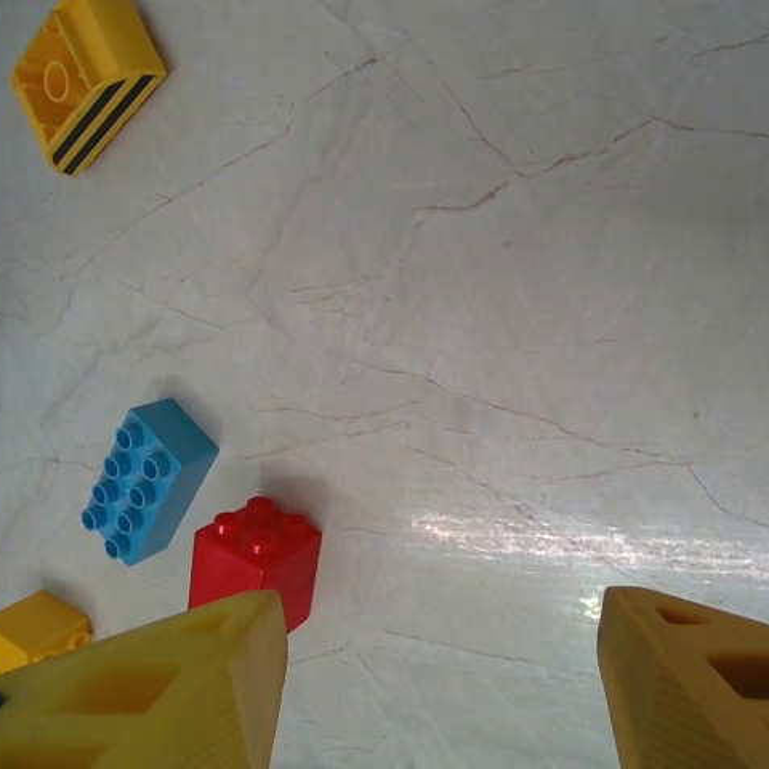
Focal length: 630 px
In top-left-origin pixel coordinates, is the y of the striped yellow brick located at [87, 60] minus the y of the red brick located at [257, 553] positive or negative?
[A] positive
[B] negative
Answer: [B] negative
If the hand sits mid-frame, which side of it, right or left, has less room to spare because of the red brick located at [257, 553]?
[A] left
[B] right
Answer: [A] left
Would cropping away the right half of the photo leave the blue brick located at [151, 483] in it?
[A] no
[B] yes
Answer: [B] yes
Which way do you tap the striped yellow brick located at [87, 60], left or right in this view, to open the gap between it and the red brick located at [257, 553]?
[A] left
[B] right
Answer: [A] left
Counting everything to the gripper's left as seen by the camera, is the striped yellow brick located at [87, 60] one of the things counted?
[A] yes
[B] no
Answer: [A] yes
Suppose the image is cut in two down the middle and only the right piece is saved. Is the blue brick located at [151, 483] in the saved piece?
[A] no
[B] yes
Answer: [A] no
